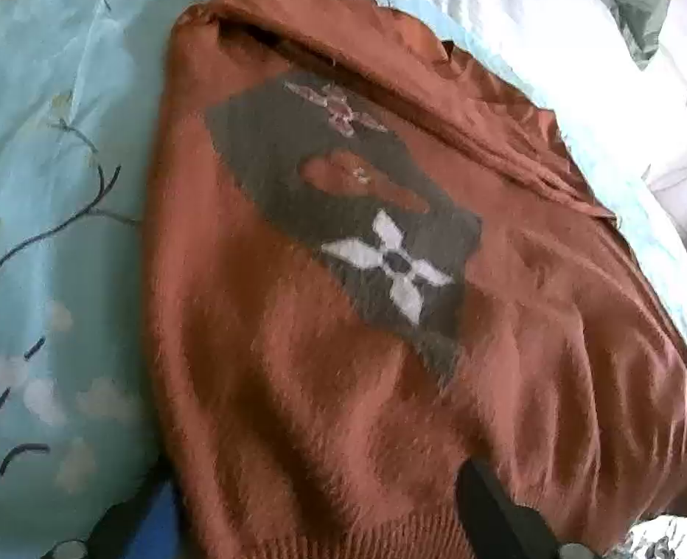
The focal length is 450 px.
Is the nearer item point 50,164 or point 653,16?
point 50,164

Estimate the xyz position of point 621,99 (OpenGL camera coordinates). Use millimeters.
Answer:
(612, 424, -829)

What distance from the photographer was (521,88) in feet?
2.143

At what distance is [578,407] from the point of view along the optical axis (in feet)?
0.710

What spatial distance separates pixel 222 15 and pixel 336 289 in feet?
0.669

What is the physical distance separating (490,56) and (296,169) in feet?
2.063

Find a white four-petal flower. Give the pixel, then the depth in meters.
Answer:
[408, 297], 0.181 meters

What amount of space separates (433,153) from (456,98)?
0.541 feet

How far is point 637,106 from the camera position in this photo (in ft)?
2.813

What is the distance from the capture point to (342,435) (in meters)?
0.127

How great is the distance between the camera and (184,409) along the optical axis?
11.2 cm

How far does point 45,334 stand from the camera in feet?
0.386

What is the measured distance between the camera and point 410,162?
0.880ft

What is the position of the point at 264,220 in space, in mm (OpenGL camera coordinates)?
(-29, 23, -170)

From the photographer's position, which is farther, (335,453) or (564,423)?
(564,423)

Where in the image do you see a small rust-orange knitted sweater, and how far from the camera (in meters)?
[335,379], 0.138 meters

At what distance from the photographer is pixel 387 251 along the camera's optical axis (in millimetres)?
194

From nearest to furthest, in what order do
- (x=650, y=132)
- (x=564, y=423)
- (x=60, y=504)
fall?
1. (x=60, y=504)
2. (x=564, y=423)
3. (x=650, y=132)

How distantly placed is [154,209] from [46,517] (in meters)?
0.102
